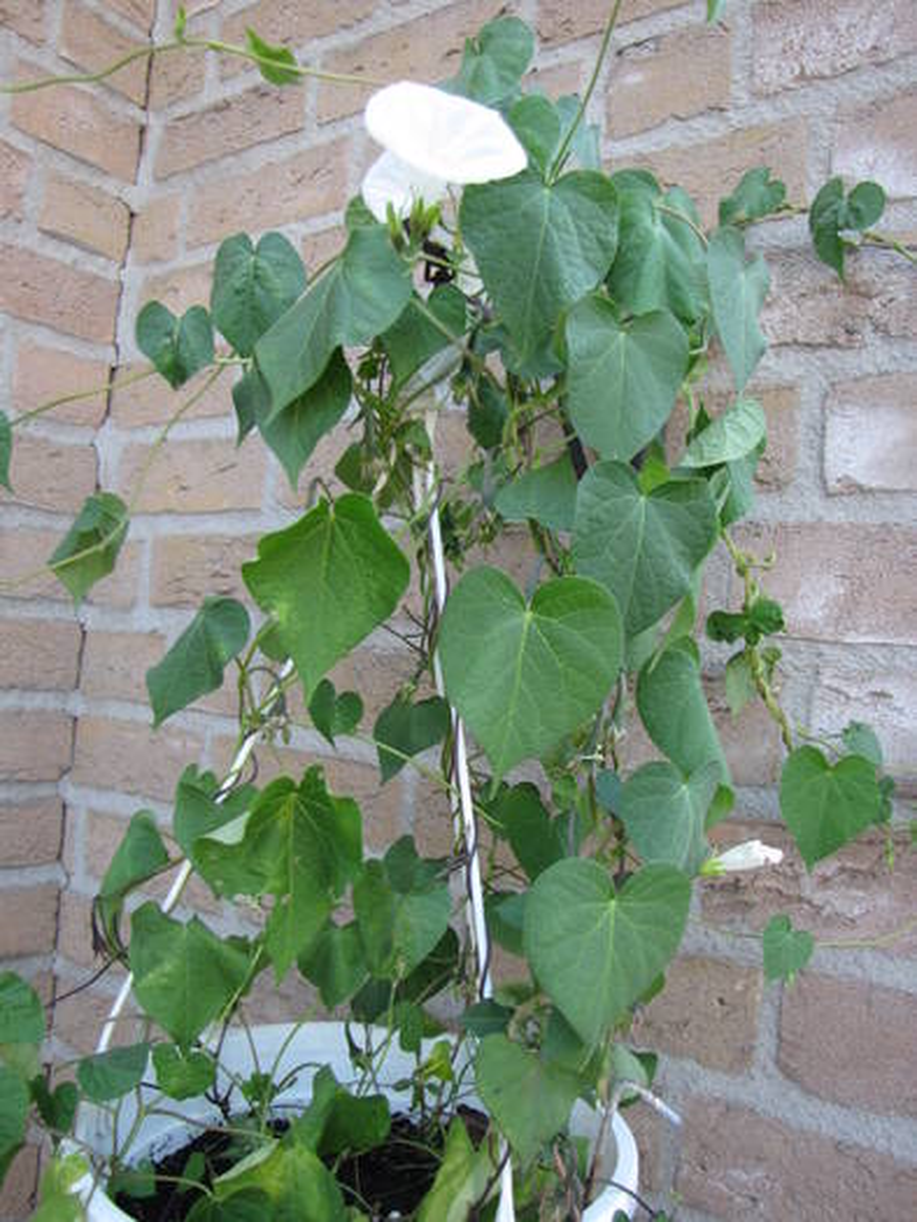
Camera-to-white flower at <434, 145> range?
91.7 cm

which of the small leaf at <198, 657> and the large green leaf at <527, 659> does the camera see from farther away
the small leaf

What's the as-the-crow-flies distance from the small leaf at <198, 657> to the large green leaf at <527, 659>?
33.8 cm

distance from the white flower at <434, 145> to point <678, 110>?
51.6 cm

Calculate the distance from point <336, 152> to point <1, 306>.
38.8 cm

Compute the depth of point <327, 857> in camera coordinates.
98.8 cm

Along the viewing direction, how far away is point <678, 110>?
136.0 cm

